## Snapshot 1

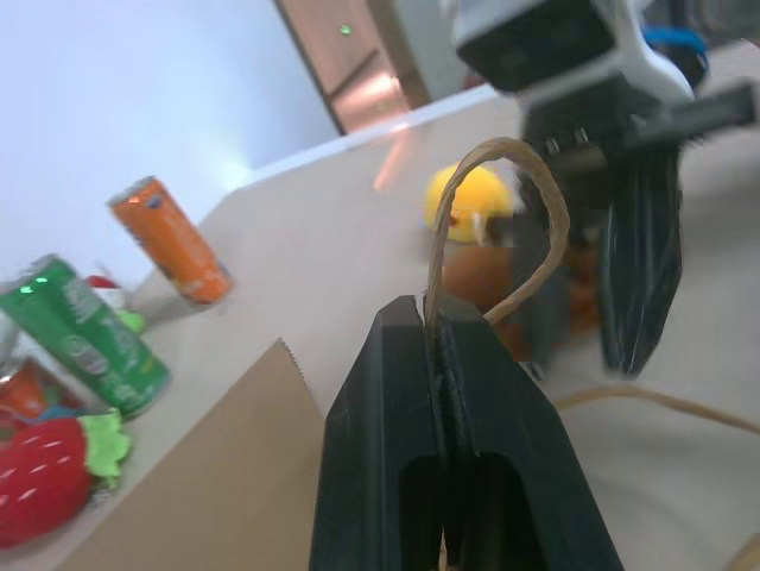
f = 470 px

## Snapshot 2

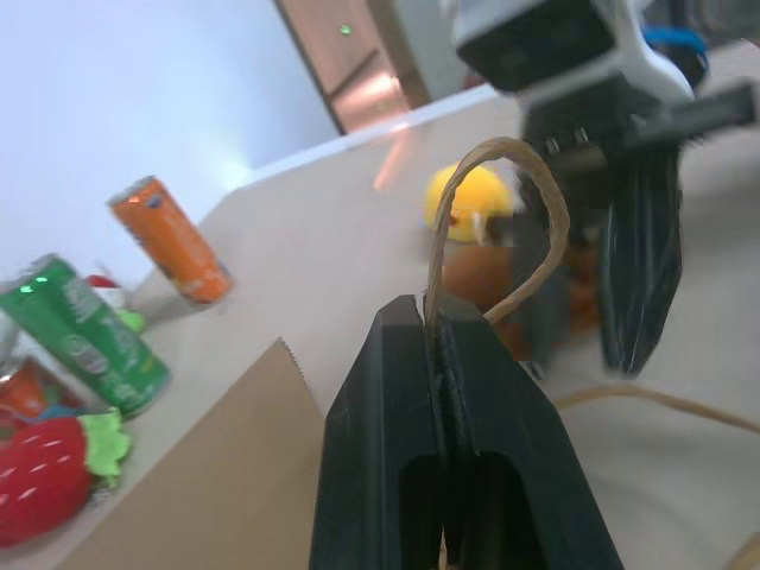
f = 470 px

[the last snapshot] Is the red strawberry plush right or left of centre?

left

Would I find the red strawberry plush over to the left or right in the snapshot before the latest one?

left

